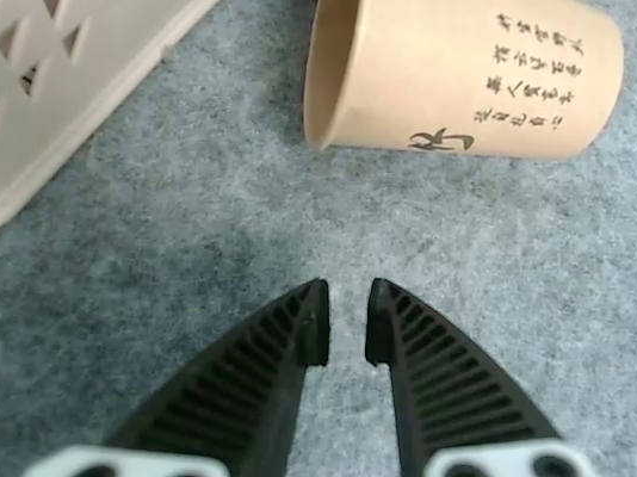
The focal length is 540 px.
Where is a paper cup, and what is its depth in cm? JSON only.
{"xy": [443, 53], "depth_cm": 14.2}
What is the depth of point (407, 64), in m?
0.139
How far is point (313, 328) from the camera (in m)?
0.112
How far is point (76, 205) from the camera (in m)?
0.163
